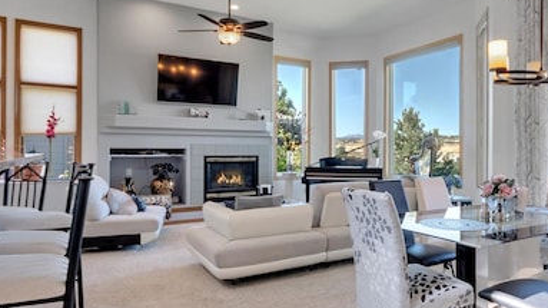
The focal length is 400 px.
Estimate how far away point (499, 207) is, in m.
2.805
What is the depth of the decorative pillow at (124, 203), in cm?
462.1
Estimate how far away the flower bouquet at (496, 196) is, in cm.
274.2
